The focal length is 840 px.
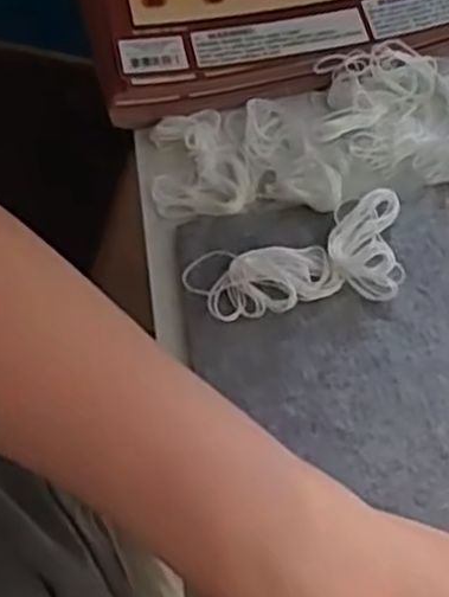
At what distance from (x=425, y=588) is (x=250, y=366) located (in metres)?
0.115

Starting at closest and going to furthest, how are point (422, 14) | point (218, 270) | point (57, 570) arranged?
1. point (218, 270)
2. point (422, 14)
3. point (57, 570)

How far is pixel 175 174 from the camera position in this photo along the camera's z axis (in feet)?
1.342

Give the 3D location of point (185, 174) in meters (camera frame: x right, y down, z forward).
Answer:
(-0.018, -0.060, 0.408)

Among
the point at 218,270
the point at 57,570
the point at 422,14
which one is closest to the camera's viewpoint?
the point at 218,270

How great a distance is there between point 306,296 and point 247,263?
0.098ft

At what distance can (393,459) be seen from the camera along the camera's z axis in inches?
13.31

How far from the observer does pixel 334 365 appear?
35.7cm

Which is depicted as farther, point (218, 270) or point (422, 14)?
point (422, 14)

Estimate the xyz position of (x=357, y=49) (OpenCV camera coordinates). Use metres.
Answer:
(0.068, -0.129, 0.420)

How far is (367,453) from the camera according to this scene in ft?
1.117

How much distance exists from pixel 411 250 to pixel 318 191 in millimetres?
52

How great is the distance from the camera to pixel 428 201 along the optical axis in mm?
391

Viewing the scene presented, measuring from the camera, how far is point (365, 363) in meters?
0.356

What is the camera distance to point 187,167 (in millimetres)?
408

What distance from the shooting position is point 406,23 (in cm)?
42.8

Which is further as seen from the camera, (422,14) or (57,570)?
(57,570)

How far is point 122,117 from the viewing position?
422mm

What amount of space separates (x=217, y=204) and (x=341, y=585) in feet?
0.607

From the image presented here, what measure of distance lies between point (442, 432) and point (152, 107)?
0.210 meters

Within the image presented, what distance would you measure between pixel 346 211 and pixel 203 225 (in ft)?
0.222

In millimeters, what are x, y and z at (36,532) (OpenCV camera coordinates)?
(-107, 133, 521)
